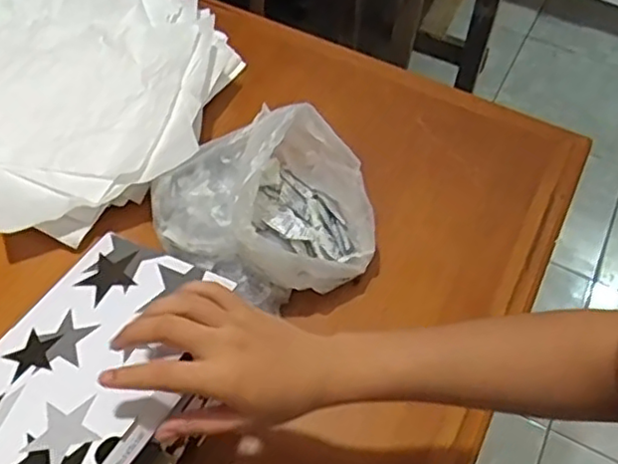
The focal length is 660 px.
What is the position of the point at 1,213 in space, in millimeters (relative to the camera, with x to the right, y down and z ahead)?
(-296, -18, 634)

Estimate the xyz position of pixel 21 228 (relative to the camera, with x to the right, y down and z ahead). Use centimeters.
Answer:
(-27.7, -0.3, 63.5)

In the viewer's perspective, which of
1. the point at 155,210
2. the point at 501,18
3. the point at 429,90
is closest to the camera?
the point at 155,210

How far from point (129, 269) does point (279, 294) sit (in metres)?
0.153

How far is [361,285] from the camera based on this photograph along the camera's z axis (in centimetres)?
65.1

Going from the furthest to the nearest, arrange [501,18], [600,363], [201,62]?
[501,18]
[201,62]
[600,363]

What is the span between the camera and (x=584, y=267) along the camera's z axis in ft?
5.001

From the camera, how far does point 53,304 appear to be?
0.508 metres

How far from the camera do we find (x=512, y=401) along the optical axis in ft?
1.375

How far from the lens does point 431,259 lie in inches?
26.63

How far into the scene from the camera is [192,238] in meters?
0.596

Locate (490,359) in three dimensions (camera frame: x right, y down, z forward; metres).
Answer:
(0.115, 0.081, 0.419)

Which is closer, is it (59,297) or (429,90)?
(59,297)

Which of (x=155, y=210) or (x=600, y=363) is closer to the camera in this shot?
(x=600, y=363)

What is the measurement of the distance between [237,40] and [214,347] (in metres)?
0.517

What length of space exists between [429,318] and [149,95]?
378mm

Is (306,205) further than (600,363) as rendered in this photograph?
Yes

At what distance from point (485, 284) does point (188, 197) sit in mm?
304

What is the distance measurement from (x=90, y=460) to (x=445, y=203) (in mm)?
448

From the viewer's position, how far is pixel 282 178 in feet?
2.087

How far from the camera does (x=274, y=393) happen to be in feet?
1.352

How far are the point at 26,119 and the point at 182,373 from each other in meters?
0.437

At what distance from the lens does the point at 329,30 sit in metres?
2.050
